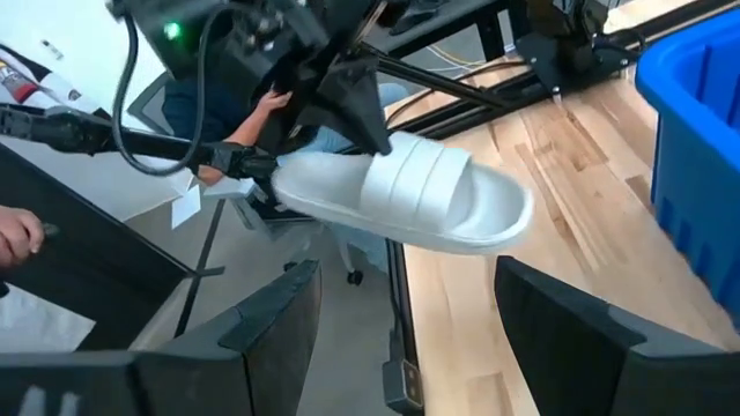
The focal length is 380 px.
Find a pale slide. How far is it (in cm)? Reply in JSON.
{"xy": [430, 200], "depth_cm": 28.3}
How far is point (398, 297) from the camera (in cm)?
52.5
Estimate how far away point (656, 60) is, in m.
0.32
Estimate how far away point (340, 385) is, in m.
1.40
